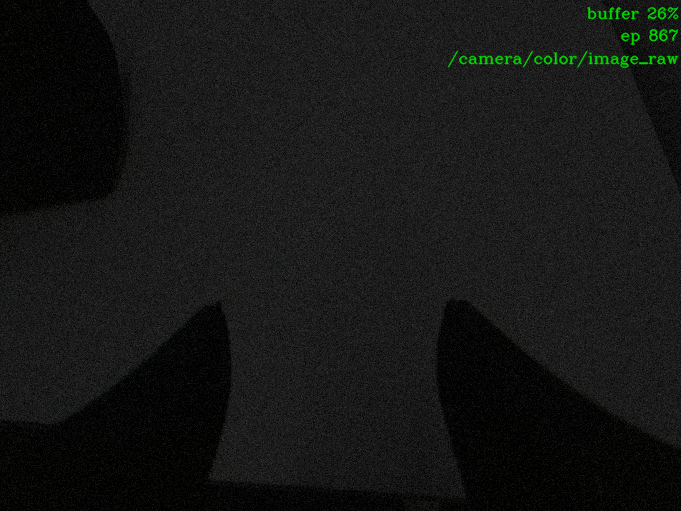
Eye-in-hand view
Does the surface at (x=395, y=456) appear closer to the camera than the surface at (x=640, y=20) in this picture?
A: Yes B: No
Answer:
A
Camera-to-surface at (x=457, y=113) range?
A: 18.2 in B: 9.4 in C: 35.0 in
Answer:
A
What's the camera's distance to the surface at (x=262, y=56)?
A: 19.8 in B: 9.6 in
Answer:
A
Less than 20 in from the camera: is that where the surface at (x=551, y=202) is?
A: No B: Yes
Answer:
B
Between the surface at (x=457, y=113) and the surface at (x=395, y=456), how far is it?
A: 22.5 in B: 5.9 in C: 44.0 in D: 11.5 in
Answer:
D
